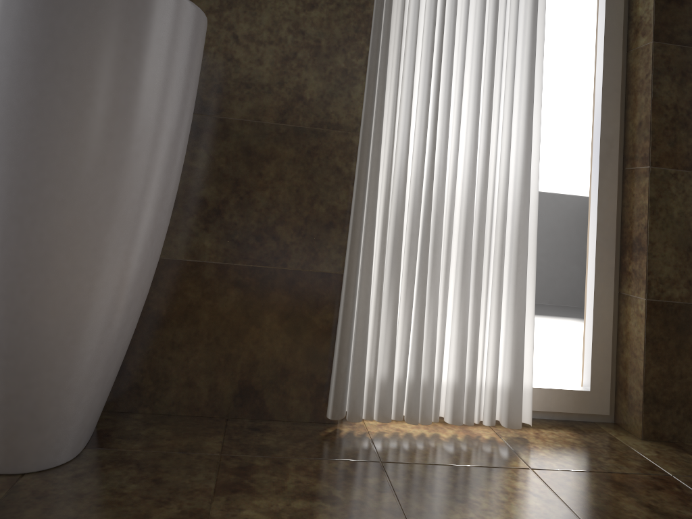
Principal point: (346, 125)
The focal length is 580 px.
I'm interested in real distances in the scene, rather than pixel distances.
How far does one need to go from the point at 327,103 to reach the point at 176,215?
468mm

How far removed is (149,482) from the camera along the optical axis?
1045 millimetres

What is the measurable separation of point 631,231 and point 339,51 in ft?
3.19

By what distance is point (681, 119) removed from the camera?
1.64 metres

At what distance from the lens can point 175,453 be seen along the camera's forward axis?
1.17 meters

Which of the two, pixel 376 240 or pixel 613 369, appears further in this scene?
pixel 613 369

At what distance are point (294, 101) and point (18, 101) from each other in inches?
26.0

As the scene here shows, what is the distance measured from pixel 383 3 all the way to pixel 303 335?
860mm

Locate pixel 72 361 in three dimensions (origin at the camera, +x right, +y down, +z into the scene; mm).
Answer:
(-486, 421, 1038)

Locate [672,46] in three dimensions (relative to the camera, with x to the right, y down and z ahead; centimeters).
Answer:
(93, -23, 167)

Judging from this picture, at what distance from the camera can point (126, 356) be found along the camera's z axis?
137cm

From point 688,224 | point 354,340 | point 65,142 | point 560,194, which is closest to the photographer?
point 65,142

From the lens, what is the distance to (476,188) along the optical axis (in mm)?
1516

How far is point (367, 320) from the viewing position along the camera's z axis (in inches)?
55.1

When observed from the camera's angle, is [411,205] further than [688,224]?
No

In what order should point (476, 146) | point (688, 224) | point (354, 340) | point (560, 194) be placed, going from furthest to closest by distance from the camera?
point (560, 194) → point (688, 224) → point (476, 146) → point (354, 340)

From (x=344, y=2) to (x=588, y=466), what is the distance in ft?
4.09

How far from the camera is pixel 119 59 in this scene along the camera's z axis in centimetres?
105

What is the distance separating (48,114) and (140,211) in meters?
0.24

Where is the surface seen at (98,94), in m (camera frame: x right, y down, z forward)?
(-0.43, -0.05, 1.02)

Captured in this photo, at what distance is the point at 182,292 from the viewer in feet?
4.61

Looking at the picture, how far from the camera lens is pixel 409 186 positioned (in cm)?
148

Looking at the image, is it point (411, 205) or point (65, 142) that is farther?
point (411, 205)
